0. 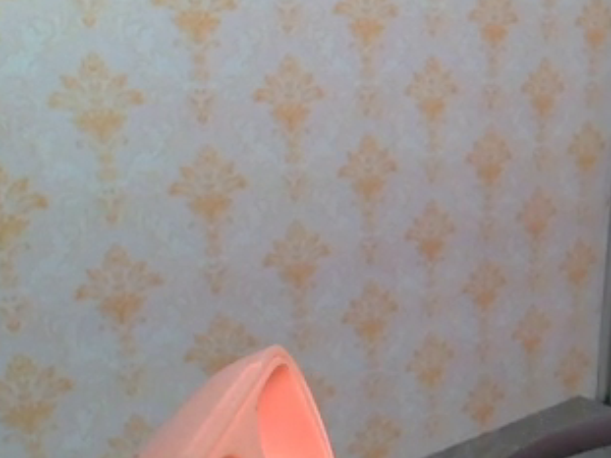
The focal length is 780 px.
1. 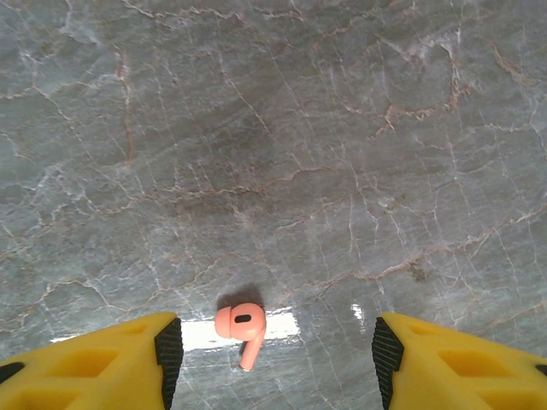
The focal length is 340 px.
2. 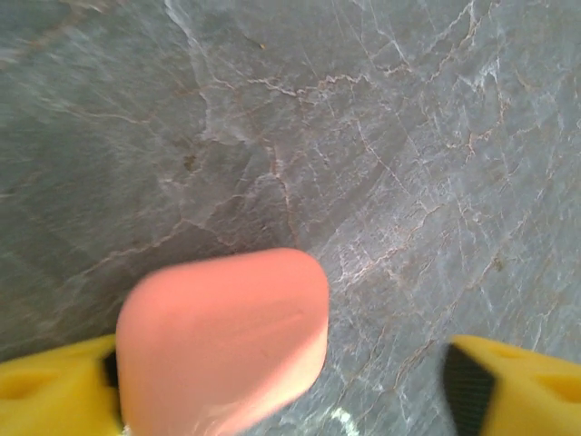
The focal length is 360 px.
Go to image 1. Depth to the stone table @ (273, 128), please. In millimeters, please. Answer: about 138 millimetres
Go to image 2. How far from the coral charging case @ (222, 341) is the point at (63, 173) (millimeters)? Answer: about 52 millimetres
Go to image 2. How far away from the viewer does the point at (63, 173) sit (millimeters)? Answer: about 81 millimetres
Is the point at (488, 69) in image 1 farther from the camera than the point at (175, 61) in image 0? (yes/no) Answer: no
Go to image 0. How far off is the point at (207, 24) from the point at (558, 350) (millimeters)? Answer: about 514 millimetres
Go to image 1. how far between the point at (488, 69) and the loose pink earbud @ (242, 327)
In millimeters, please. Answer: about 153 millimetres
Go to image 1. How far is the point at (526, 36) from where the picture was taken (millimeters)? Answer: about 145 millimetres
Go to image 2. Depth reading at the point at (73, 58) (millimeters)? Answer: about 79 millimetres
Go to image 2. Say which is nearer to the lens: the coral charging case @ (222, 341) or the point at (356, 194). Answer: the coral charging case @ (222, 341)
